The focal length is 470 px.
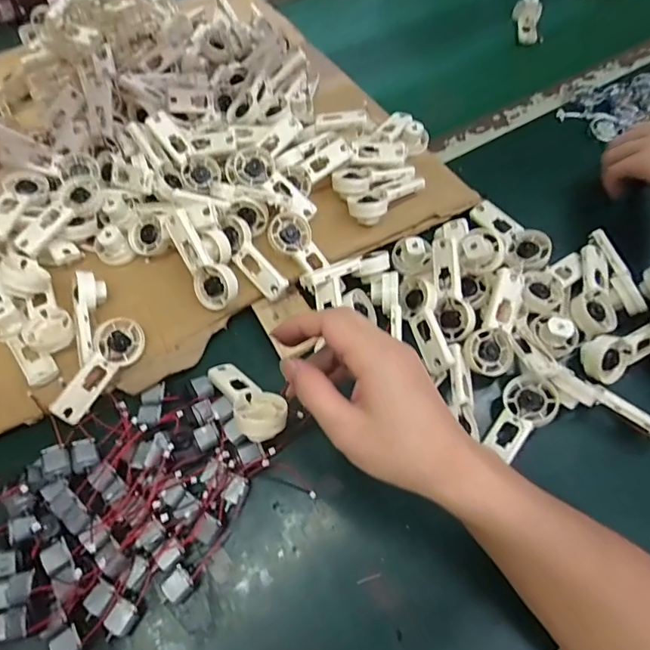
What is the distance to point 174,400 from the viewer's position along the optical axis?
39.7 centimetres

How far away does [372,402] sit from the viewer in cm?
26.7

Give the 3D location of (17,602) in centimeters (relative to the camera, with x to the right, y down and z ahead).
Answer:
(-20.1, 18.1, 30.3)

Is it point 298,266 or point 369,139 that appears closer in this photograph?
point 298,266

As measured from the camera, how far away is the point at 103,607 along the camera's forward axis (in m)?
0.320

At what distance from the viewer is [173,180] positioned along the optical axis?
0.467 metres

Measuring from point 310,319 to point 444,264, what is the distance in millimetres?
183

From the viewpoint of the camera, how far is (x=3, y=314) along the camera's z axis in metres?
0.398

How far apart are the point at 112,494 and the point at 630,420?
0.408m

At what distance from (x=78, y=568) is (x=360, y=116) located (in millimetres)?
483

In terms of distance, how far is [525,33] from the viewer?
2.223 ft

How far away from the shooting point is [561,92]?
1.994 ft

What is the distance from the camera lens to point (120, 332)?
393mm

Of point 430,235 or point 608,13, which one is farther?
point 608,13

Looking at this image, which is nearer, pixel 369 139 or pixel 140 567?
pixel 140 567

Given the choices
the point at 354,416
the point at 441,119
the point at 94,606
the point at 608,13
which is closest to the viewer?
the point at 354,416

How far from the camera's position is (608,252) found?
460 millimetres

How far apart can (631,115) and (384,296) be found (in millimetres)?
403

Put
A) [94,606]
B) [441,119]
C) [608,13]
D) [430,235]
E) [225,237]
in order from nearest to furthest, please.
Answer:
[94,606], [225,237], [430,235], [608,13], [441,119]

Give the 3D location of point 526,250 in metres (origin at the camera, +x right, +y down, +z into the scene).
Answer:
(0.193, -0.072, 0.458)

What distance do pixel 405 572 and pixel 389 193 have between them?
0.333 meters

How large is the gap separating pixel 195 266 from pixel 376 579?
28.8cm

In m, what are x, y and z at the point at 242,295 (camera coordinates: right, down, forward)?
(-0.076, -0.028, 0.430)
